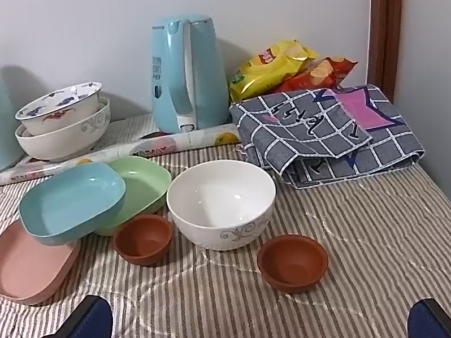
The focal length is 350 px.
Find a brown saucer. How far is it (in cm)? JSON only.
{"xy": [289, 262], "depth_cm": 36.9}
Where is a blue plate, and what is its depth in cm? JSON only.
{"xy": [66, 206], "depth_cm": 41.7}
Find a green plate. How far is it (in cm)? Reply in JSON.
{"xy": [148, 180], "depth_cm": 49.7}
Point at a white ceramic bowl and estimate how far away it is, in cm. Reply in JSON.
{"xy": [60, 109], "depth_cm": 49.4}
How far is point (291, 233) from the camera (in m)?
0.415
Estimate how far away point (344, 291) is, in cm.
34.4
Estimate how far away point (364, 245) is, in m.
0.397
